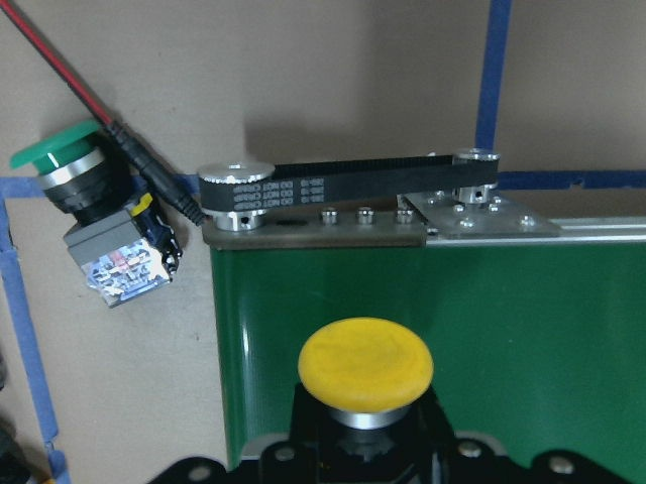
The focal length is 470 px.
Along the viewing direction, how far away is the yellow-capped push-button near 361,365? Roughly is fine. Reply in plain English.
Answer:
The distance between the lens and the yellow-capped push-button near 361,365 is 138 millimeters.
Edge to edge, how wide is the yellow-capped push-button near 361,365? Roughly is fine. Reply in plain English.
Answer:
Side to side, the width of the yellow-capped push-button near 361,365 is about 40 millimeters.
